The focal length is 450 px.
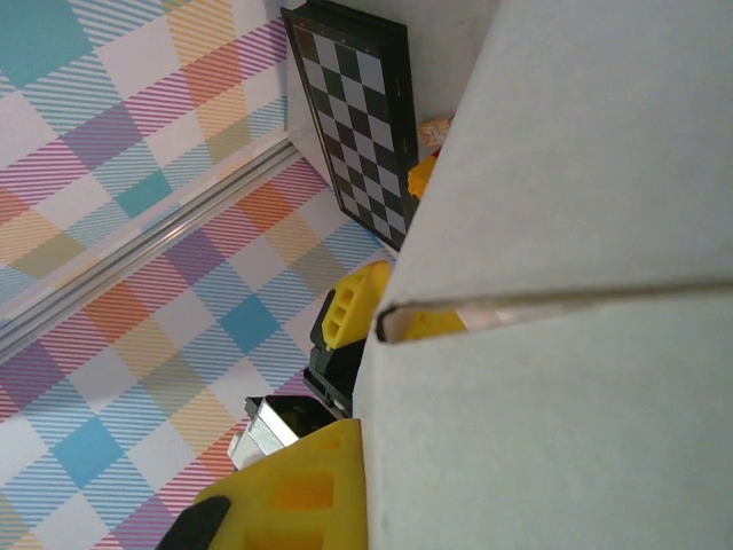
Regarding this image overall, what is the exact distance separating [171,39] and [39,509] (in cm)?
77.1

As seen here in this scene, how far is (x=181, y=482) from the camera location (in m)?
0.79

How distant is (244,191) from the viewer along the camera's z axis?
3.078ft

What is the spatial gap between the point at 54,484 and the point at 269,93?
2.501 ft

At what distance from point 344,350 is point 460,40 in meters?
0.32

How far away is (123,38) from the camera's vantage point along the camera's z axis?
49.8 centimetres

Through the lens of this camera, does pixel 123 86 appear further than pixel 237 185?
No

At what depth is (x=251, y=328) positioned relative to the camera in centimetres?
87.3

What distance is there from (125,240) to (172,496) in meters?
0.47

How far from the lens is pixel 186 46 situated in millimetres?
569

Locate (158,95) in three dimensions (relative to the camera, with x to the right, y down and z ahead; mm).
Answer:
(-274, -244, 604)

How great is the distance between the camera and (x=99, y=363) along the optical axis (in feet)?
2.67

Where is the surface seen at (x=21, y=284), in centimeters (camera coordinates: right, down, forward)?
(-55.1, 1.3, 72.2)

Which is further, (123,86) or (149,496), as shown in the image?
(149,496)

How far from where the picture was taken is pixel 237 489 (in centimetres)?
6.5

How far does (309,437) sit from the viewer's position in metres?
0.08

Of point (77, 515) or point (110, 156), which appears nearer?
point (110, 156)
